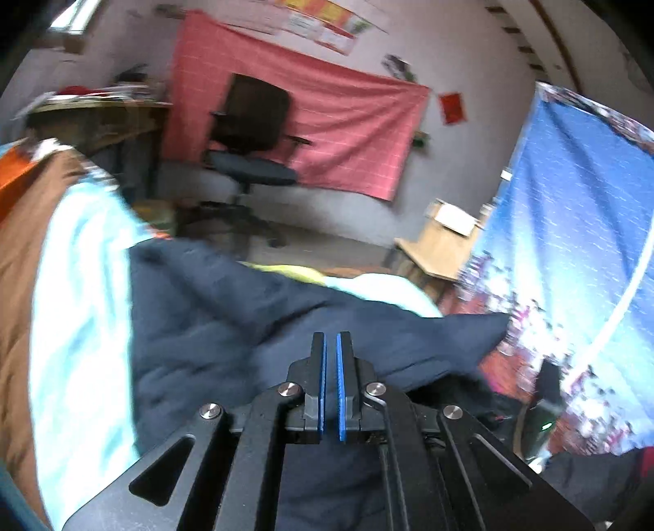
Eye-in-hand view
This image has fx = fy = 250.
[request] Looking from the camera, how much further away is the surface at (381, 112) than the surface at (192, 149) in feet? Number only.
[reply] 1.1
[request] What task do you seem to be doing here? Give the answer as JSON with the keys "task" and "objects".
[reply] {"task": "probably picking up, sorting or folding clothes and fabrics", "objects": ["dark navy fabric item", "light aqua fabric", "brown fabric"]}
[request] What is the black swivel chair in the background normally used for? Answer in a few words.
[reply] Sitting at a desk
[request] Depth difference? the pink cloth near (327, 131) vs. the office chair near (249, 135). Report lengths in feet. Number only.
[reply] 1.0
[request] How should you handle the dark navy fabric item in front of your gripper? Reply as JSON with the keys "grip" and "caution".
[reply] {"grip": "pinch a fold of the fabric between both fingers", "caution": "lift slowly so it does not snag or drag the other fabrics along"}
